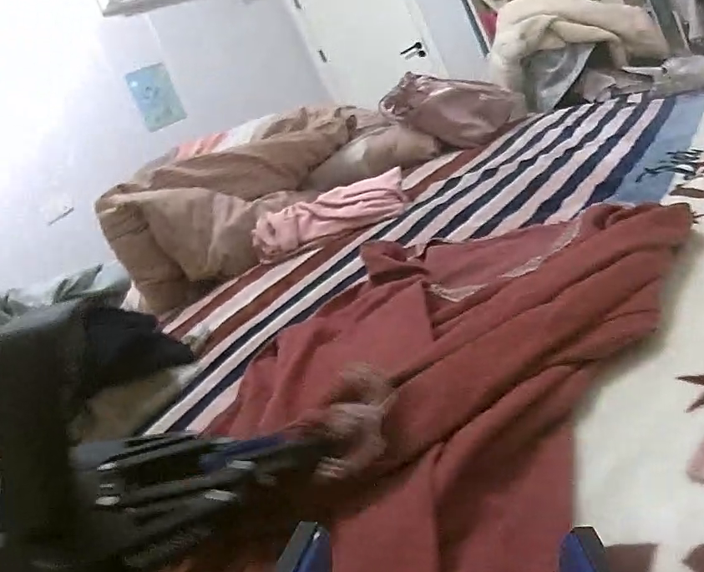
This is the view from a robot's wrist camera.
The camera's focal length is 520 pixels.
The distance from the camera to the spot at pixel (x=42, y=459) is 14.8 cm.
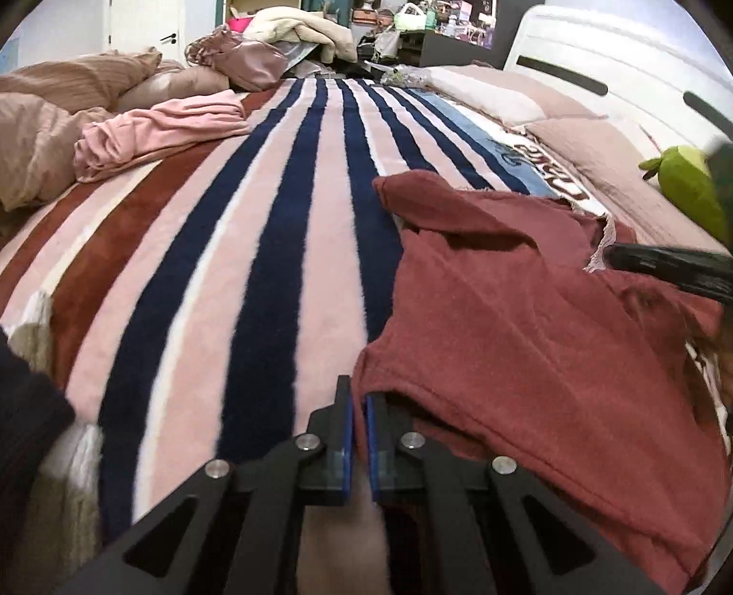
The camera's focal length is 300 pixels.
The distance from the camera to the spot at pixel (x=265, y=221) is 20.7 cm.
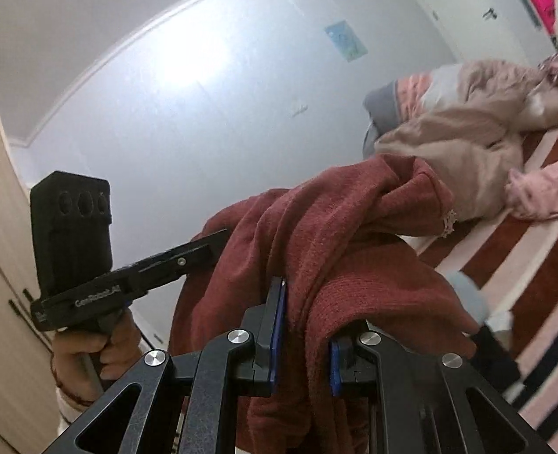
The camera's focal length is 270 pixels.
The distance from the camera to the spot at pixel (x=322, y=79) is 210.7 cm.
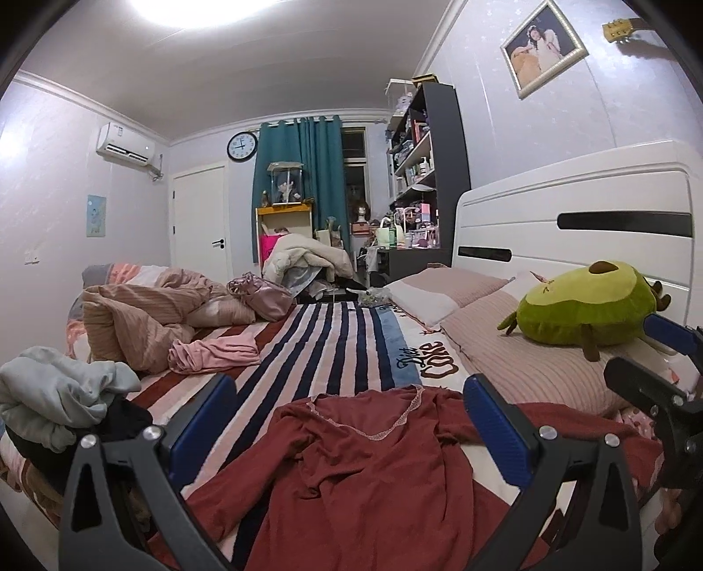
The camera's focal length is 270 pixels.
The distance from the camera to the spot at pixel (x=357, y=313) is 126.2 cm.
